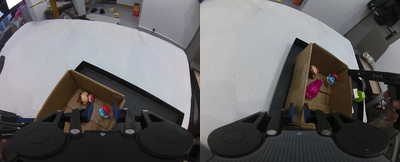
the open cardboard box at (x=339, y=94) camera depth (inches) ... 10.6
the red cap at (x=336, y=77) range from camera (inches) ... 11.3
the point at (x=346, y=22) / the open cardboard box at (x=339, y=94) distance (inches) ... 64.4
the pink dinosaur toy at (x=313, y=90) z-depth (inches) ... 9.9
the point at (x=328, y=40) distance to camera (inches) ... 19.3
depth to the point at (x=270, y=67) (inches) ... 10.2
